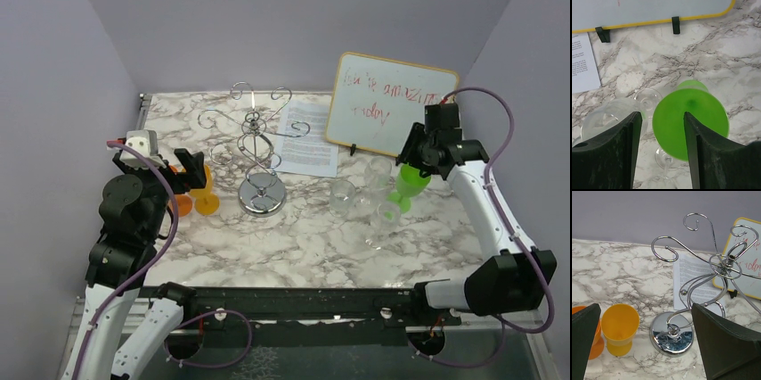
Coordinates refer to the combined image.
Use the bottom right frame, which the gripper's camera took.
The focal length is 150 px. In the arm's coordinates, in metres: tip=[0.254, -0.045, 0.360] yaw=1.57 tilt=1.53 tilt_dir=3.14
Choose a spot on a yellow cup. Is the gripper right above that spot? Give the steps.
Yellow cup: at (620, 327)
Spot straight below the gripper: (627, 370)
Gap right in the picture ≈ -0.031 m
Gap up in the picture ≈ 0.087 m
Picture right, in the arm's axes = (cos(yaw), sin(yaw)) = (cos(1.57), sin(1.57)) = (0.001, 1.000)
Picture up, in the arm's axes = (-sin(yaw), cos(yaw)) = (-1.000, 0.001)
Move = gap right · picture right + gap up · picture up = -0.031 · (0.001, 1.000) + 0.087 · (-1.000, 0.001) = (-0.087, -0.031) m
Goal = tip + move = (0.254, -0.045) + (-0.087, -0.031) = (0.167, -0.076) m
Length of the move = √((-0.087)² + (-0.031)²) = 0.092 m
Lined up (within 0.02 m)? 0.092 ≥ 0.02, so no
